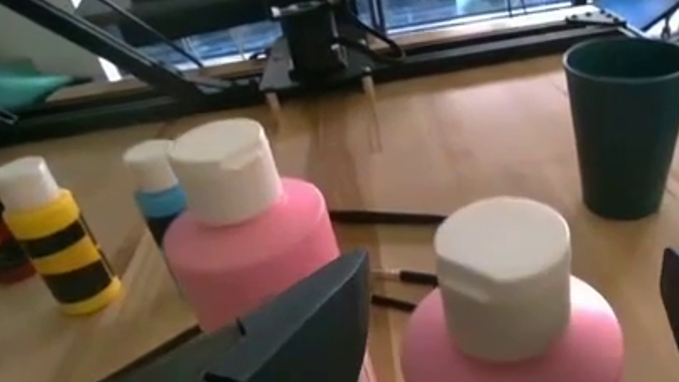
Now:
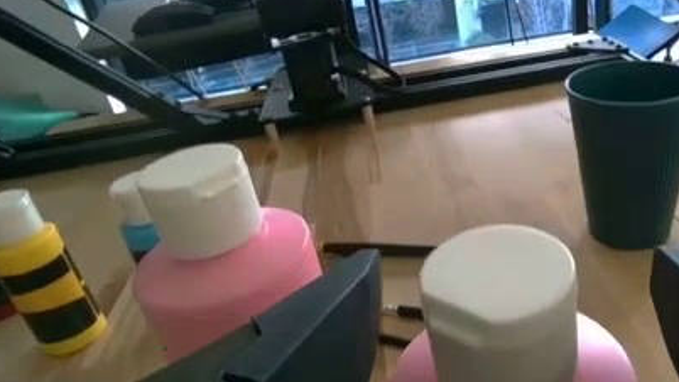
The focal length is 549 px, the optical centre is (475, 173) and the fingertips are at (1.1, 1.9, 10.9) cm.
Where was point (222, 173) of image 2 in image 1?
[247, 147]
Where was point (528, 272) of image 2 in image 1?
[528, 240]
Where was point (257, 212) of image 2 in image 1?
[277, 182]
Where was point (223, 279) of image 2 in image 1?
[246, 244]
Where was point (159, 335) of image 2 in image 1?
[185, 295]
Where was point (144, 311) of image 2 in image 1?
[171, 273]
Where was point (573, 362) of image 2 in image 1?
[566, 316]
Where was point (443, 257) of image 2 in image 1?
[453, 227]
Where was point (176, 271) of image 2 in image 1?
[202, 236]
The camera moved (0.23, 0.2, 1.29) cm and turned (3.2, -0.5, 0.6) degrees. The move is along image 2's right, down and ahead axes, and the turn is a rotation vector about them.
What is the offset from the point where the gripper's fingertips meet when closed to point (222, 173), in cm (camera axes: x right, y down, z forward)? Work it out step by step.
In image 1: (247, 147)
Lens distortion: small
Corrected for the turn = (247, 147) rotated by (-3.2, 0.5, -0.6) degrees = (253, 180)
Disparity in x = 253 - 222 = 31 px
Pixels from centre = 253 - 475 = -222 px
Depth = (focal length * move right - pixels from centre * move ahead) / disparity = (549 * 0.23 - (-222) * 1.29) / 31 = (126.27 - (-286.38)) / 31 = 412.65 / 31 = 13.3 cm
Right of the camera = (x - centre x) * depth / focal length = (222 - 475) * 13.3 / 549 = -6.1 cm
Down from the camera = (y - centre y) * depth / focal length = (173 - 173) * 13.3 / 549 = 0.0 cm
From the fingertips = (right, down, depth) - fingertips = (-6.1, 0.0, 13.3) - (1.1, 1.9, 10.9) = (-7.2, -1.9, 2.4) cm
Is that point where the fingertips would close? no
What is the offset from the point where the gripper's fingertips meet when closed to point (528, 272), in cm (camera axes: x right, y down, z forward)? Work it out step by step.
In image 1: (528, 240)
Lens distortion: small
Corrected for the turn = (528, 240) rotated by (-3.2, 0.5, -0.6) degrees = (534, 271)
Disparity in x = 534 - 528 = 6 px, too small to triangulate
Estimated depth: about 8.8 cm
Right of the camera = (x - centre x) * depth / focal length = (528 - 475) * 8.8 / 549 = 0.8 cm
Down from the camera = (y - centre y) * depth / focal length = (272 - 173) * 8.8 / 549 = 1.6 cm
From the fingertips = (right, down, depth) - fingertips = (0.8, 1.6, 8.8) - (1.1, 1.9, 10.9) = (-0.3, -0.3, -2.1) cm
Is that point where the fingertips would close? yes
